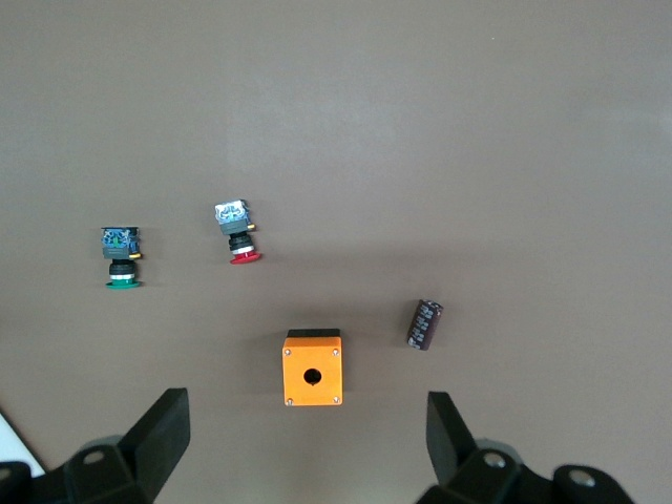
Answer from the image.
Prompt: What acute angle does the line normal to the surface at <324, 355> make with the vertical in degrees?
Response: 7

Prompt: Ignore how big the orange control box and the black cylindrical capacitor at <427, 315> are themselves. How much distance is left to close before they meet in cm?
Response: 9

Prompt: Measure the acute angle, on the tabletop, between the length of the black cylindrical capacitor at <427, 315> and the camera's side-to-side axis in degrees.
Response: 72

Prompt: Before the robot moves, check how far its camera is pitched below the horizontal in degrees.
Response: 80

